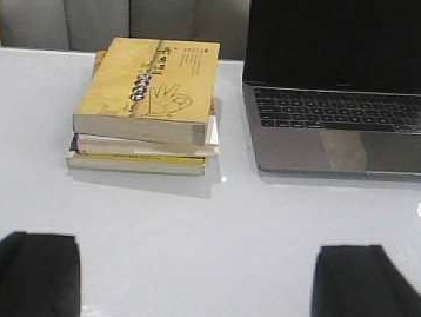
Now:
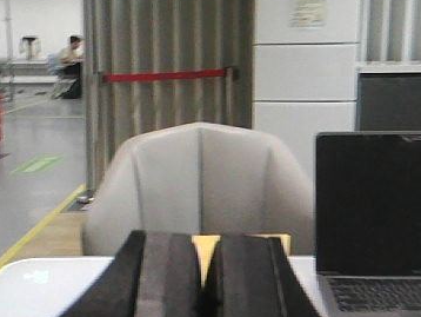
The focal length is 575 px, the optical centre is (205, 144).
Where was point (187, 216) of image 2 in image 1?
[115, 4]
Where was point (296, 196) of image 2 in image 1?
out of view
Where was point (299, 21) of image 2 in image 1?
out of view
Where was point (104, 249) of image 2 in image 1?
[23, 35]
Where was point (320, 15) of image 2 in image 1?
out of view
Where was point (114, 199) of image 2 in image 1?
out of view
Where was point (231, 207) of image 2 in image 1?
out of view
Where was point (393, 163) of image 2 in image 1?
out of view
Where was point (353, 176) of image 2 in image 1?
out of view
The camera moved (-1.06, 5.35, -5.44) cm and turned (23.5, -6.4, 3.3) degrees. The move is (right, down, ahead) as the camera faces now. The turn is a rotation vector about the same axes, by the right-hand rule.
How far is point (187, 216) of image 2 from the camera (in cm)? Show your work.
In image 1: (115, 4)
Lens distortion: small
With the camera's turn undone = (115, 4) rotated by (-23.5, 6.4, -3.3) degrees = (181, 247)
Disparity in y = 247 − 216 = 31 px
Pixels from centre = 247 − 144 = 103 px
Depth = (focal length × move down − pixels from centre × move ahead) ÷ disparity = (575 × 5.35 − 103 × (-5.44)) ÷ 31 = (3076.25 − (-560.32)) ÷ 31 = 3636.57 ÷ 31 = 117.3 cm
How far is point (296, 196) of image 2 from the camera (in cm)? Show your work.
In image 1: out of view, so can't triangulate
Depth ≈ 112.7 cm
